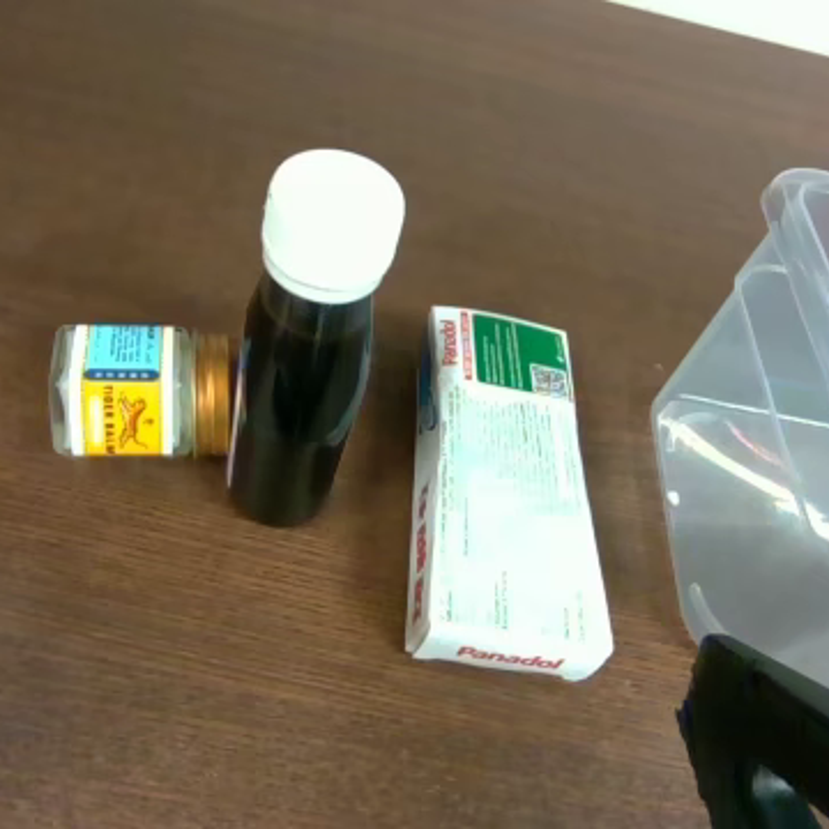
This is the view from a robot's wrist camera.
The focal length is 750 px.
Input: Fingers closer to the small yellow-labelled jar or the white cap? Answer in a sentence.
Output: The white cap is the closer one.
Input: how far forward along the gripper's axis is the green label relative to the finger tips
I need it in cm. Tell me briefly.
Output: 17.3 cm.
Input: So is the green label left of the fingers, or right of them? Tell me briefly.
Output: The green label? right.
